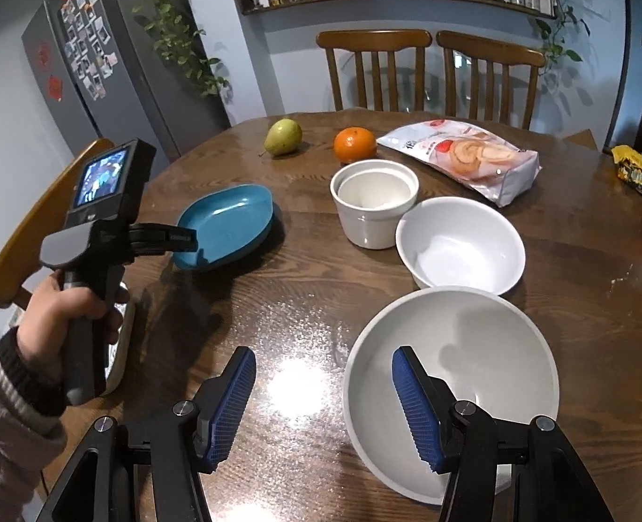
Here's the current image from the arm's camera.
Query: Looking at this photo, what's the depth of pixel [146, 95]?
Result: About 0.88 m
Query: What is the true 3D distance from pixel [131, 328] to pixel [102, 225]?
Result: About 0.17 m
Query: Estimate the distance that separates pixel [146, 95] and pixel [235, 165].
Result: About 0.86 m
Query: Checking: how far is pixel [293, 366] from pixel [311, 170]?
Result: About 0.29 m
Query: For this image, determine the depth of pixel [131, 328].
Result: About 0.27 m
